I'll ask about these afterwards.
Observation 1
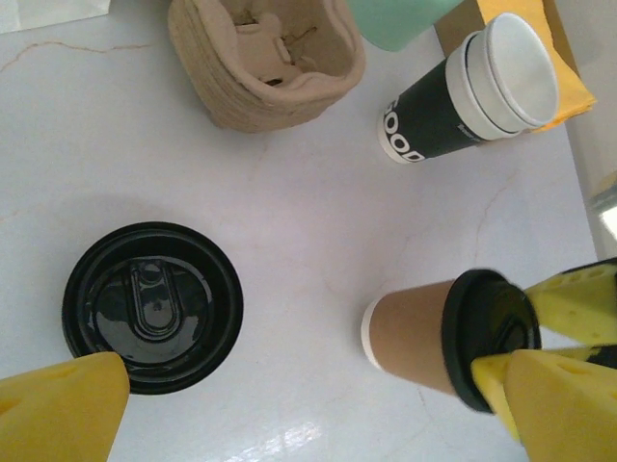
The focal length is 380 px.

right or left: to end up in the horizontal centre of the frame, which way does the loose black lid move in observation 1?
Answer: Right.
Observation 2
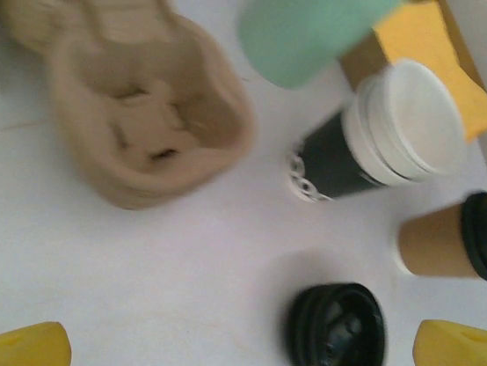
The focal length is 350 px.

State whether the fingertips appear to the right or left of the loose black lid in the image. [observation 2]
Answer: Left.
